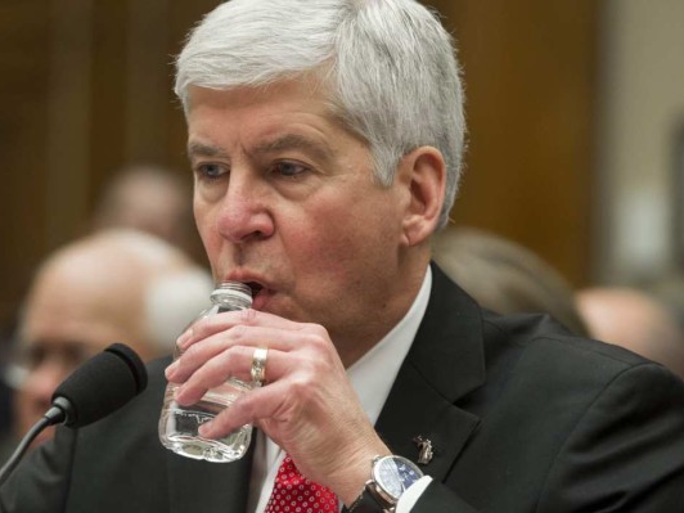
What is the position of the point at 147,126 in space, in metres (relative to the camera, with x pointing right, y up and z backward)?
(-0.94, 0.62, -15.63)

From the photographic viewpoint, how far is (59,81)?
16.0 metres

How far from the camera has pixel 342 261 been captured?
5.26m

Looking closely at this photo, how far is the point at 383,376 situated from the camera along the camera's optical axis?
5.64 meters

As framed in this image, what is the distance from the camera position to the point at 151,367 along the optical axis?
613cm

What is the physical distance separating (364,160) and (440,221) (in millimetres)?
446

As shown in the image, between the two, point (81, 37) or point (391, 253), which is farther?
point (81, 37)

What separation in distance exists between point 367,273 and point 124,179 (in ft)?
28.7

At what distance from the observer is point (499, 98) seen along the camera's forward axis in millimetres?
14141

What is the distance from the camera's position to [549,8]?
45.9 ft

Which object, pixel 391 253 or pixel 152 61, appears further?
pixel 152 61

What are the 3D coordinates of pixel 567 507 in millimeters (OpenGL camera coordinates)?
(348, -386, -5004)

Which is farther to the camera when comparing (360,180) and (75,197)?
(75,197)

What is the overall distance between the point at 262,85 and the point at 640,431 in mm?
811

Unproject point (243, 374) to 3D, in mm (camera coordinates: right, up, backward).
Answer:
(-143, -172, -4734)

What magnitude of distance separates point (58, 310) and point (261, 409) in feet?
12.7

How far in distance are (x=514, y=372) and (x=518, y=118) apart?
867 cm

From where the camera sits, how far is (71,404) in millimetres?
4933

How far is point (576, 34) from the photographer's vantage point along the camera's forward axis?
1389 centimetres

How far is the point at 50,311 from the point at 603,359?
346cm

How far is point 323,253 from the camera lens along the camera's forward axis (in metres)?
5.20
